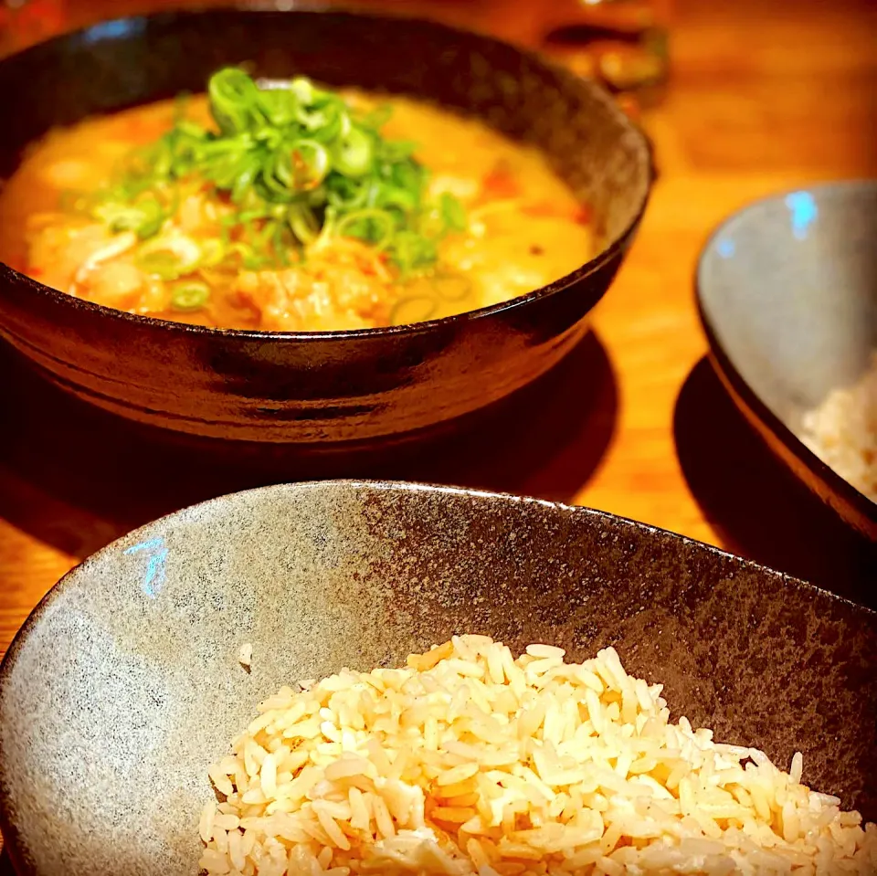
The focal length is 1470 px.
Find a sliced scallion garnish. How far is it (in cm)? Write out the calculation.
Location: (280, 180)
Endpoints: (80, 199), (459, 202)
Span in pixels = √((459 − 80)² + (202 − 199)²) = 379 px
Actual span ≈ 10.0 cm
Distance = focal length × actual span ÷ span in pixels = 1470 × 10.0 ÷ 379 = 38.8 cm
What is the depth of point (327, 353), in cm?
31.0
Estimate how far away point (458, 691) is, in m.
0.301
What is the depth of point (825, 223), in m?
0.425
